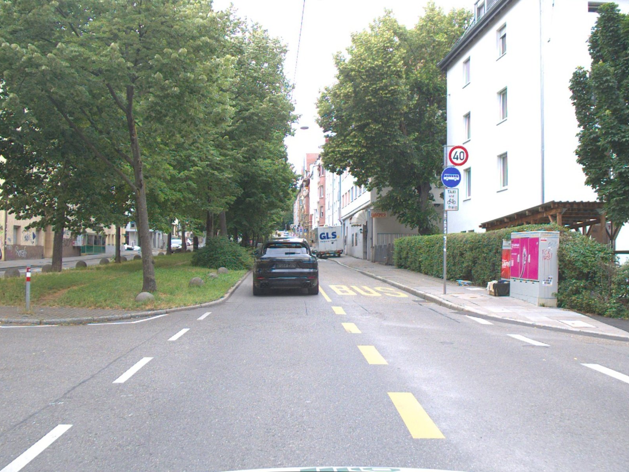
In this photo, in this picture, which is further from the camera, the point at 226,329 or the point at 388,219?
the point at 388,219

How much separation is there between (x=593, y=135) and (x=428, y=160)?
22.7 metres

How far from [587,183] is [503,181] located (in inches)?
476

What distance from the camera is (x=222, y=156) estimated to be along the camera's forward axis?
27976 mm

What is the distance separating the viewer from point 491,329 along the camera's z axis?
12.5m

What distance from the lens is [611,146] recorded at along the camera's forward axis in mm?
15391

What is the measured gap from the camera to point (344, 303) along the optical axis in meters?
16.7

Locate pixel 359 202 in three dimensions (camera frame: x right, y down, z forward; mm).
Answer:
(3826, -2687, 53918)

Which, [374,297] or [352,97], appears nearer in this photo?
[374,297]

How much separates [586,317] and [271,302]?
308 inches

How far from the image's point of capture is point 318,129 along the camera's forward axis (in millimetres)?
38333

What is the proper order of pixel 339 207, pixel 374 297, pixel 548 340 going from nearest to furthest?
pixel 548 340, pixel 374 297, pixel 339 207

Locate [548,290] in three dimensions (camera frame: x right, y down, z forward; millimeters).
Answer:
(5837, 1291, 15821)

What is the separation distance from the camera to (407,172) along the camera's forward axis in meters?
41.4

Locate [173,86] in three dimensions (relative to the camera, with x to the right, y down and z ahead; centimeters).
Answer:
(-285, -288, 1283)

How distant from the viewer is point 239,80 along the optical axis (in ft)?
47.1

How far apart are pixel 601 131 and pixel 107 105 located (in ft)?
42.5

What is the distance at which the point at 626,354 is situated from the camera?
9.63 metres

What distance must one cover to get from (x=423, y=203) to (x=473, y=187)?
752cm

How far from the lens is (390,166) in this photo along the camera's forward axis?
1732 inches

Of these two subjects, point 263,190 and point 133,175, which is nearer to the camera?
point 133,175

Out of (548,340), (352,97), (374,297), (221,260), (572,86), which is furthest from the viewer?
(352,97)

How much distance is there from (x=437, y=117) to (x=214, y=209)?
24446mm
